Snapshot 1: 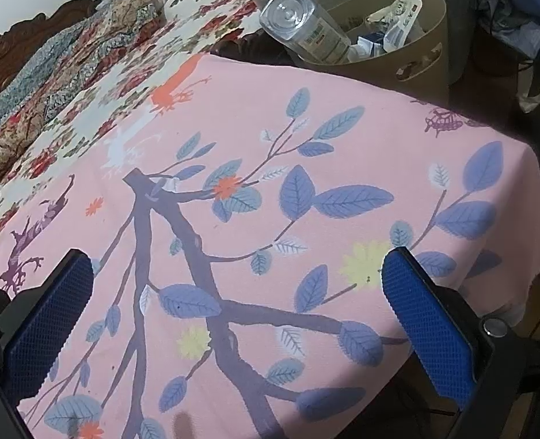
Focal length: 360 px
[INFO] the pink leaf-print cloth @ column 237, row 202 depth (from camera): 28.9cm.
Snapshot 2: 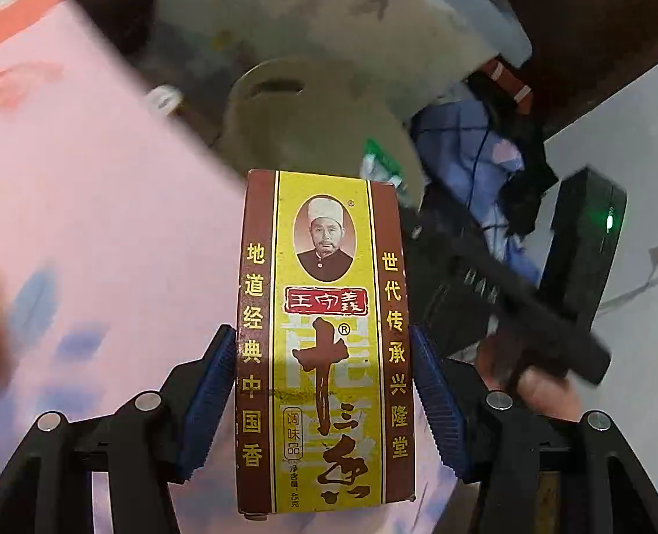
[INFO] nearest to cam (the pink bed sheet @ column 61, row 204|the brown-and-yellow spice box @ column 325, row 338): The brown-and-yellow spice box.
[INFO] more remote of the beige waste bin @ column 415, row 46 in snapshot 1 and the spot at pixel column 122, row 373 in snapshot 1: The beige waste bin @ column 415, row 46 in snapshot 1.
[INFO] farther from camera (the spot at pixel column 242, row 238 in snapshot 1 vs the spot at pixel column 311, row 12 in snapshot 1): The spot at pixel column 311, row 12 in snapshot 1.
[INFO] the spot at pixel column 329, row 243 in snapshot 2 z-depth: 12.3cm.
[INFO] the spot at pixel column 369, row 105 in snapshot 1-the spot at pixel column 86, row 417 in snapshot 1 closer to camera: The spot at pixel column 86, row 417 in snapshot 1.
